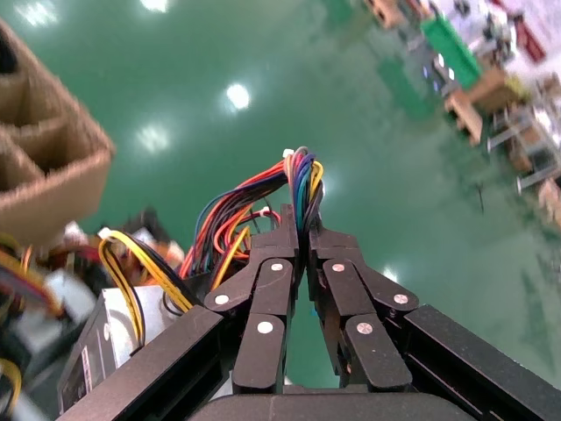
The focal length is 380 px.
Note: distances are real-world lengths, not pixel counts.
The distance of the point at (81,209) from the point at (55,158) is about 3.7 inches.
Comparing the point at (46,354) and the point at (88,149), the more distant object is the point at (88,149).
The point at (67,254) is at a depth of 19.0 inches.
The distance of the point at (46,354) from the point at (0,74) is about 15.7 inches.
